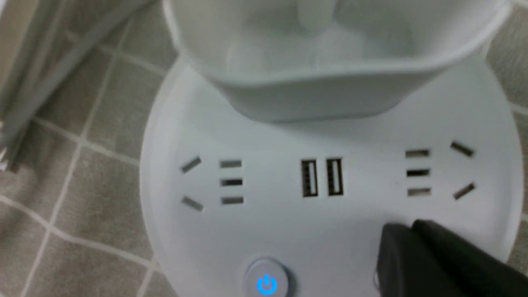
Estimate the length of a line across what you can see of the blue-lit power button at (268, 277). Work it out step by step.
Physical span ≈ 1.4 cm
Edge pixels: (245, 277), (287, 277)
Span in pixels = 287 - 245 = 42 px
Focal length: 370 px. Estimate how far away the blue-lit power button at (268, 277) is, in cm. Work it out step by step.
Depth = focal length × physical span / span in pixels = 370 × 1.4 / 42 = 12.3 cm
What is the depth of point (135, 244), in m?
0.156
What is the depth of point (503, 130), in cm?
12.3
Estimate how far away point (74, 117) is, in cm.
15.9
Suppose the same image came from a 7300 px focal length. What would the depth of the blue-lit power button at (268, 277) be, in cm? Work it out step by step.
Depth = focal length × physical span / span in pixels = 7300 × 1.4 / 42 = 243.3 cm
